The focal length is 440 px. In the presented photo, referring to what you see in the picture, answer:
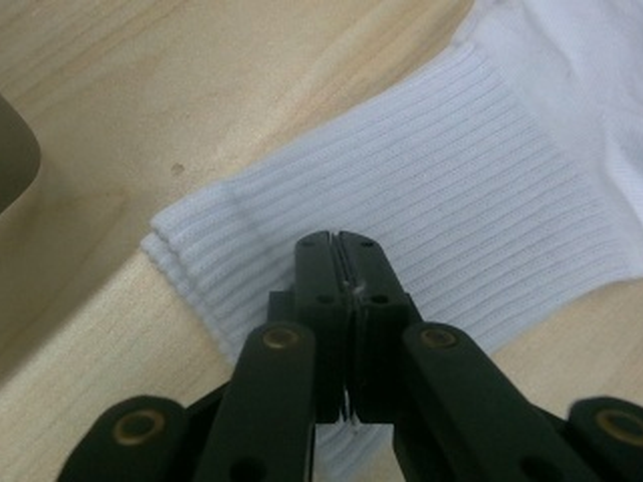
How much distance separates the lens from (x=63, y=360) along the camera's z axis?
102 mm

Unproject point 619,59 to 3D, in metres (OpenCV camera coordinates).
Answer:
(0.093, -0.057, 0.142)

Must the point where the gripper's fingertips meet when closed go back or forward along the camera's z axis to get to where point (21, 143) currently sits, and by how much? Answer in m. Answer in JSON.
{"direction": "back", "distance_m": 0.022}

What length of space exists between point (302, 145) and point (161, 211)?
0.135ft

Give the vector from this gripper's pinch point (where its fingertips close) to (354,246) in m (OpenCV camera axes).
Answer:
(0.005, -0.007, -0.023)

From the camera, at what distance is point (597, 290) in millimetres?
133

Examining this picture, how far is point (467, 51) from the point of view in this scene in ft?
0.43

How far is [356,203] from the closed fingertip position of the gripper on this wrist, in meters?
0.02

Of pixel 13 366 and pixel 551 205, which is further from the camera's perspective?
pixel 551 205

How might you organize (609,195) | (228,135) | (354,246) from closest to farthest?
(354,246) → (228,135) → (609,195)

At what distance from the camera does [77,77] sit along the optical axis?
0.358 feet

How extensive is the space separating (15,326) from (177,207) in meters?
0.05

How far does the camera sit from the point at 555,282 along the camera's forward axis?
5.11 inches

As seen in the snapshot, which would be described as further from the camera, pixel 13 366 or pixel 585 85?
pixel 585 85

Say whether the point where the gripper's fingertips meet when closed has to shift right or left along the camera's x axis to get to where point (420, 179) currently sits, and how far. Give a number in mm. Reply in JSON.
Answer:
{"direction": "right", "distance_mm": 24}

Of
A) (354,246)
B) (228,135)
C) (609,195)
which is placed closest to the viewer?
(354,246)

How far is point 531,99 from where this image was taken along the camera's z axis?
5.16 inches

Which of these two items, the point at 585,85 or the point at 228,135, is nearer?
the point at 228,135

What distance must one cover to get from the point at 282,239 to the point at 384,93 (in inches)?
2.13

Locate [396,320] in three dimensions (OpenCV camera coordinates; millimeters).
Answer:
(12, 13, 71)

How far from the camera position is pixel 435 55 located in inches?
5.12

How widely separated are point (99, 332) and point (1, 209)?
38 millimetres

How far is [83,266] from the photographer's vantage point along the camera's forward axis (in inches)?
4.15

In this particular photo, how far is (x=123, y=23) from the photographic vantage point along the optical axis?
113 millimetres

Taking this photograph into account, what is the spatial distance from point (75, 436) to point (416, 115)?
0.12m

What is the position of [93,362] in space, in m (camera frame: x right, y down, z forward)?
(-0.056, 0.030, 0.104)
